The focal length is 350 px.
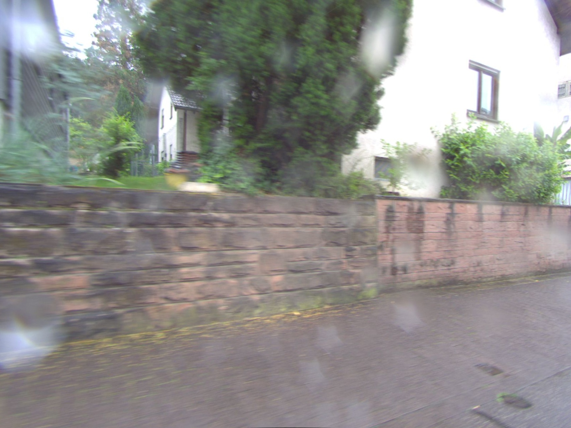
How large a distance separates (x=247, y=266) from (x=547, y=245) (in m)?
7.50

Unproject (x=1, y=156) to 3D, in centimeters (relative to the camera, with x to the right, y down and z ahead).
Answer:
(-296, -58, 374)

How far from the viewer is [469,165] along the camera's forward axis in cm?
753

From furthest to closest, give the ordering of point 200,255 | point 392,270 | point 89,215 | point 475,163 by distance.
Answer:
point 475,163, point 392,270, point 200,255, point 89,215

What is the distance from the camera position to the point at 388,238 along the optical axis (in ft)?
18.3

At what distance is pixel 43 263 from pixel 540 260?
30.2ft

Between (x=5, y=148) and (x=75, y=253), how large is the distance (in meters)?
1.40

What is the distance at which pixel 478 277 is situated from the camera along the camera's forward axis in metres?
6.73

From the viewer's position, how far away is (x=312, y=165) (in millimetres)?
4702

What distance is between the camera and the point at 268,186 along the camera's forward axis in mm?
4968

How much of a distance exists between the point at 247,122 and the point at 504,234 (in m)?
5.81

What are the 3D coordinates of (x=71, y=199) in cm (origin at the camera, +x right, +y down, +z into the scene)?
(-211, -14, 351)

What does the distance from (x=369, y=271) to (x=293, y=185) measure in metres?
1.67

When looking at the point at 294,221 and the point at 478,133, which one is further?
the point at 478,133

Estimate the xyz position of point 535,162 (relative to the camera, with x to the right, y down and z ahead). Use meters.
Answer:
(5.29, -1.04, 7.35)

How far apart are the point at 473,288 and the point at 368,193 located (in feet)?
8.38

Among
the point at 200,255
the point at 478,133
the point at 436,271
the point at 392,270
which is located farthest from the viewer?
the point at 478,133

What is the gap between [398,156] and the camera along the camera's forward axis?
7230 millimetres

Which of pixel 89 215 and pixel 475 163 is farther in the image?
pixel 475 163

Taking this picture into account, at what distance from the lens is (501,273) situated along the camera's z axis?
23.6 ft

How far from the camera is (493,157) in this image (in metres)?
7.23

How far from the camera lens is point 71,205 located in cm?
347

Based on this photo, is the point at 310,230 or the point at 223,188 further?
the point at 310,230
